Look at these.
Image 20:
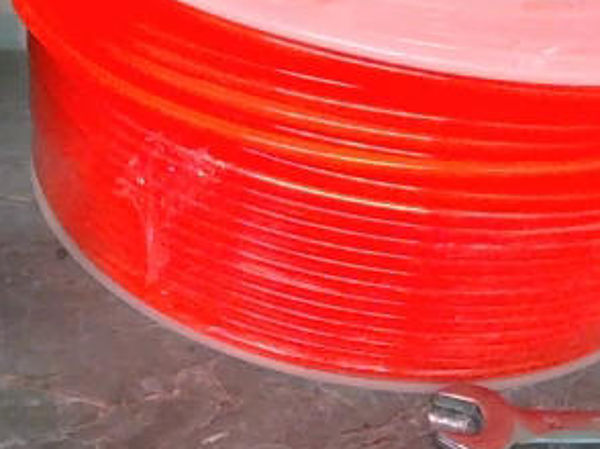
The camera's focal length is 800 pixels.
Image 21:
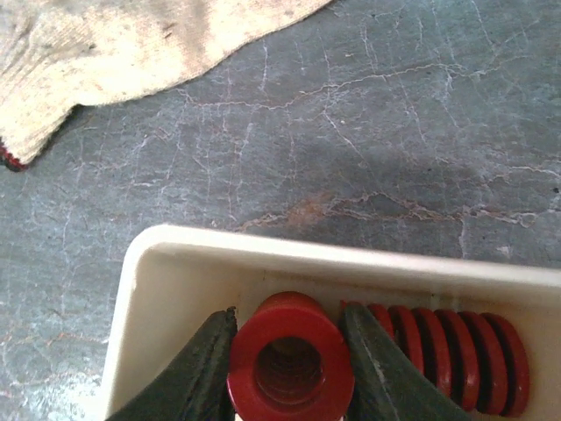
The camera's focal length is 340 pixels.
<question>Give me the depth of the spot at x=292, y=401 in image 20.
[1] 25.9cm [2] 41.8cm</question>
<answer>[1] 25.9cm</answer>
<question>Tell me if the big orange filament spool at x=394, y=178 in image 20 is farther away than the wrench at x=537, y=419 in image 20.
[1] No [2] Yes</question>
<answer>[1] No</answer>
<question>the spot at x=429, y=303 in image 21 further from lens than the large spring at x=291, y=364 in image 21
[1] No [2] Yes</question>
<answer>[2] Yes</answer>
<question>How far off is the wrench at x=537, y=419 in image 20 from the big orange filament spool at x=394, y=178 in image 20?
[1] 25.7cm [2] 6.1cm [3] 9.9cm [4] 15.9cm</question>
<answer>[3] 9.9cm</answer>
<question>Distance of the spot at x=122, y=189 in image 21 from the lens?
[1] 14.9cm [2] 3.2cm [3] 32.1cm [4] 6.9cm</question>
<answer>[1] 14.9cm</answer>
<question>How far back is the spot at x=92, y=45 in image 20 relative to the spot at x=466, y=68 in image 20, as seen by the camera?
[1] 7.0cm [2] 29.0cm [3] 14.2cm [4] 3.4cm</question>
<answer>[4] 3.4cm</answer>
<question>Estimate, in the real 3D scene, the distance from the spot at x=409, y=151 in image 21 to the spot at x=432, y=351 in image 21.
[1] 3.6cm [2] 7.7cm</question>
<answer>[2] 7.7cm</answer>
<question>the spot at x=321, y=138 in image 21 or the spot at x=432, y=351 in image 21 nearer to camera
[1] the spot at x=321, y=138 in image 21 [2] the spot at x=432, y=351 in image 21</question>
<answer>[2] the spot at x=432, y=351 in image 21</answer>
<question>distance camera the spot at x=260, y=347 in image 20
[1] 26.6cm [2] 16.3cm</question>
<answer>[1] 26.6cm</answer>
